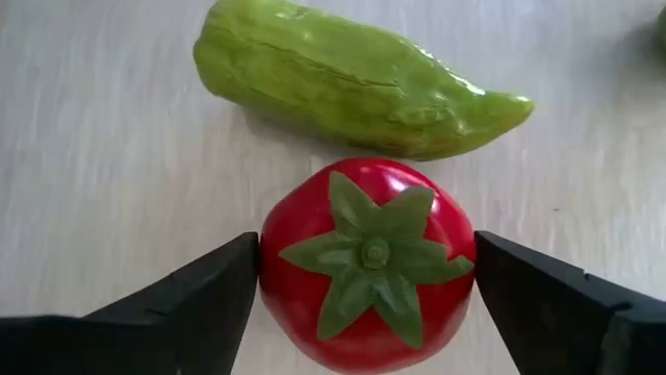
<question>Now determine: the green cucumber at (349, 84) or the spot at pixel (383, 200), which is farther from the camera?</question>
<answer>The green cucumber at (349, 84)</answer>
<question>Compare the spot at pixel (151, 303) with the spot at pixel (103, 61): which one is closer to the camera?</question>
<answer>The spot at pixel (151, 303)</answer>
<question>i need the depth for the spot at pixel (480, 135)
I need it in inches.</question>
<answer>4.9in</answer>
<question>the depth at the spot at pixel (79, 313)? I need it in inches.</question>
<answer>6.3in</answer>
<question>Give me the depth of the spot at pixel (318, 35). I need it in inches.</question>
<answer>4.8in</answer>
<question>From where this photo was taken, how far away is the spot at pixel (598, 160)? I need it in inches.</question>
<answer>5.9in</answer>
